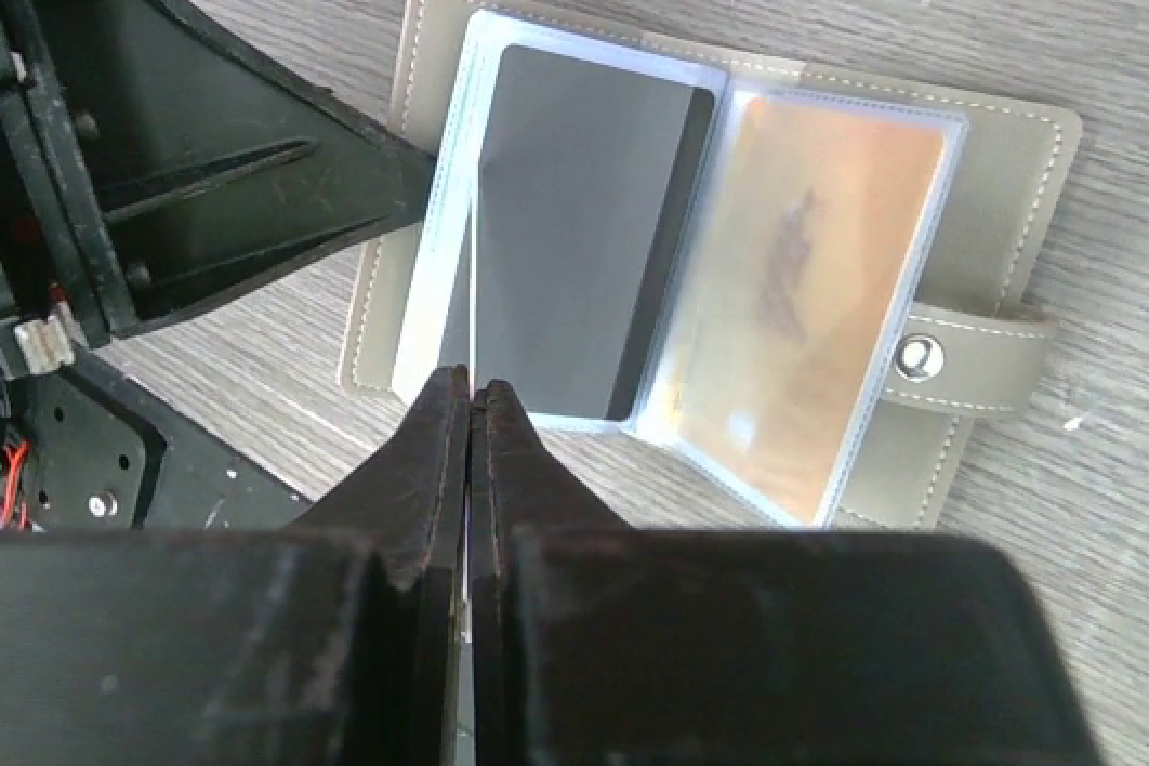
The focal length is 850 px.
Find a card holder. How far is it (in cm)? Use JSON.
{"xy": [970, 351], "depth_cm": 17.3}
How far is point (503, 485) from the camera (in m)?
0.094
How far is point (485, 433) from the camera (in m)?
0.113
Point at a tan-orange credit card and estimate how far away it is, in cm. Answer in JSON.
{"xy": [812, 230], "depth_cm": 18.0}
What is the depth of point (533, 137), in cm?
19.0
